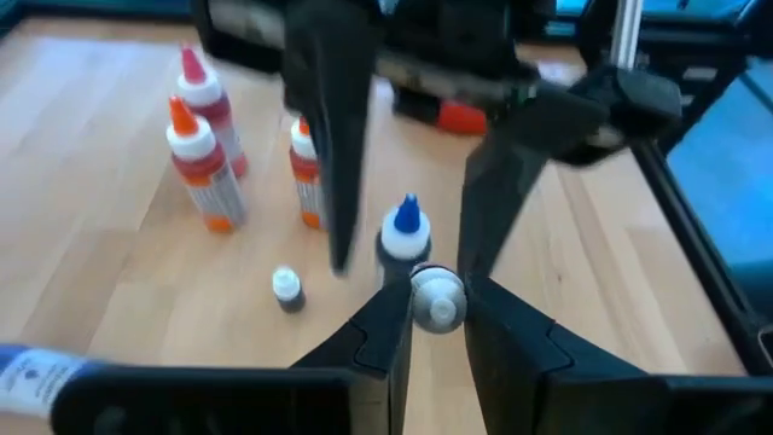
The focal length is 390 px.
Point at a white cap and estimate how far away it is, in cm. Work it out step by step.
Location: (285, 282)
Opposite edges: (286, 266), (286, 301)
Size in the image = 301 - 266 = 35 px
Real size ≈ 2.5 cm
Distance from the camera = focal length * real size / size in the image = 390 * 2.5 / 35 = 27.9 cm
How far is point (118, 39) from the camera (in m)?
0.483
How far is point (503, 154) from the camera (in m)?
0.145
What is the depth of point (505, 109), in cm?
15.6
